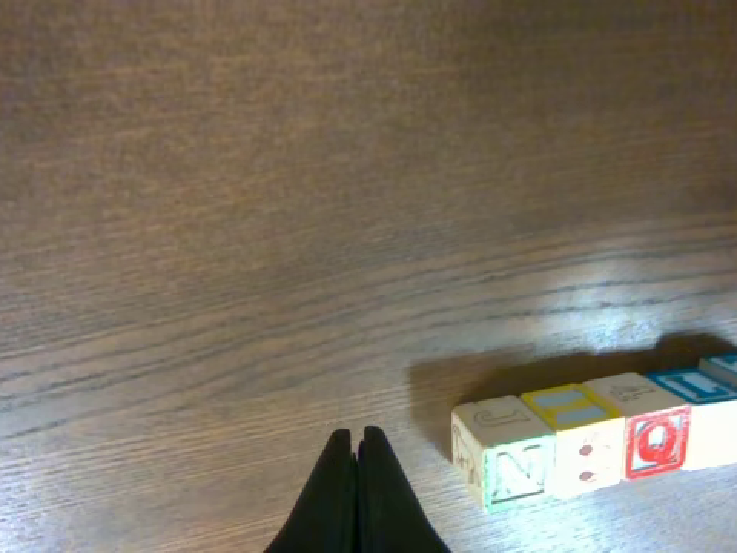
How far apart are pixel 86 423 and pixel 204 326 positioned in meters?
0.055

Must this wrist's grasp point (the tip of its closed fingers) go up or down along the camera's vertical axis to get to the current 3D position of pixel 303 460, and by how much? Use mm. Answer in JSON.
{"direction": "down", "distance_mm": 40}

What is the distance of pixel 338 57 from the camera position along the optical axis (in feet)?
0.545

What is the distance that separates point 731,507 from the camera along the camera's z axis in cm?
26.7

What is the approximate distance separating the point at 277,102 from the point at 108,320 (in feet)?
0.307

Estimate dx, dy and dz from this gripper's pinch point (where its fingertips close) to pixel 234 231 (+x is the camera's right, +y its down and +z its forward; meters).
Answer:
(-0.044, -0.050, 0.076)

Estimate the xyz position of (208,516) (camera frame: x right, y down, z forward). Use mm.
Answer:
(-64, 95, 195)

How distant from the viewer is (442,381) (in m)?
0.205

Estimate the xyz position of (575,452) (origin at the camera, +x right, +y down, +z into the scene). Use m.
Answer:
(0.079, 0.067, 0.191)

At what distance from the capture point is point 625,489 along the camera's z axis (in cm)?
24.5

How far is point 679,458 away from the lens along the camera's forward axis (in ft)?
0.674

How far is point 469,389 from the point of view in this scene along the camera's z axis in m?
0.209

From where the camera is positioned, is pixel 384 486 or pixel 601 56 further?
pixel 601 56

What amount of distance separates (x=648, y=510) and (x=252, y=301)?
0.227 meters

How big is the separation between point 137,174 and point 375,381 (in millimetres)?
114

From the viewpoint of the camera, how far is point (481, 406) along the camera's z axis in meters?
0.207

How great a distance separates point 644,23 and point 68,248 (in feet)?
0.729

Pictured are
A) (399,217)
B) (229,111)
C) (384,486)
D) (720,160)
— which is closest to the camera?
(384,486)

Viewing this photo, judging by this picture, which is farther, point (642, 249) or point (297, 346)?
point (642, 249)

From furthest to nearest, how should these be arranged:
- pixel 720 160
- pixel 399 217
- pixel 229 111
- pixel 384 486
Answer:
pixel 720 160, pixel 399 217, pixel 229 111, pixel 384 486

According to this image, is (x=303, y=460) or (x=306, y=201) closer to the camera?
(x=306, y=201)

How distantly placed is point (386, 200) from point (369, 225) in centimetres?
1.1

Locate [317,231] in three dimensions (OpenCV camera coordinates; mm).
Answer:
(-18, -16, 178)

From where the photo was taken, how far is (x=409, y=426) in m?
0.207

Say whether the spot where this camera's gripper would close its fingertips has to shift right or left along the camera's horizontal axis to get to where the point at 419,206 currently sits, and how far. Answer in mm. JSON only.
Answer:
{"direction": "right", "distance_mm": 21}

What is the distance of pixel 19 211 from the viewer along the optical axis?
0.154 m

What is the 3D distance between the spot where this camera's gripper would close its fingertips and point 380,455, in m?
0.015
